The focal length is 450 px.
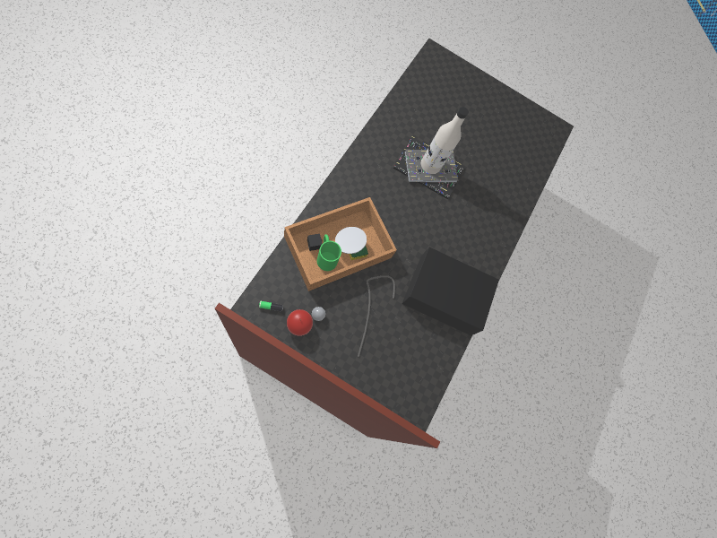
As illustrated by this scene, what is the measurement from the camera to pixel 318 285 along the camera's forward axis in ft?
4.638

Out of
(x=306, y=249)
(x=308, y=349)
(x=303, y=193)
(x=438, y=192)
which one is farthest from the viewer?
(x=303, y=193)

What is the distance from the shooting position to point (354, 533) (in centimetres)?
198.0

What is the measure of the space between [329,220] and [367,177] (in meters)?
0.232

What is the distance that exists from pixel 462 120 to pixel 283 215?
4.138 ft

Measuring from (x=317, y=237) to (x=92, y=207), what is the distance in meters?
1.437

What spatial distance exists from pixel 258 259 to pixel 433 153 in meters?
1.139

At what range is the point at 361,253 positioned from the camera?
1.461 m

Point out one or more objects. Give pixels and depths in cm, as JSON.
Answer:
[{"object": "box", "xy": [451, 291], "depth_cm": 140.9}, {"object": "mug", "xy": [328, 253], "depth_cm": 146.9}, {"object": "bottle", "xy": [444, 143], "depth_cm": 144.8}]

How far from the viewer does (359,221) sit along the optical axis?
1529 millimetres

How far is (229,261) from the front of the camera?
226.6 centimetres

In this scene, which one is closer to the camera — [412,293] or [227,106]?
[412,293]

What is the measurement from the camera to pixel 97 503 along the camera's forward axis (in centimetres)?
185.0

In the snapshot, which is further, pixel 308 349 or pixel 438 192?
pixel 438 192

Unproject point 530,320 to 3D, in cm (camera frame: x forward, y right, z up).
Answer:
(245.5, 93.3, -28.0)

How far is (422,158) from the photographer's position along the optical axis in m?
1.618

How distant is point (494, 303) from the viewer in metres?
2.450

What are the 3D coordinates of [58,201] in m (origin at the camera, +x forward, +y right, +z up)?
(2.211, -1.468, 0.331)
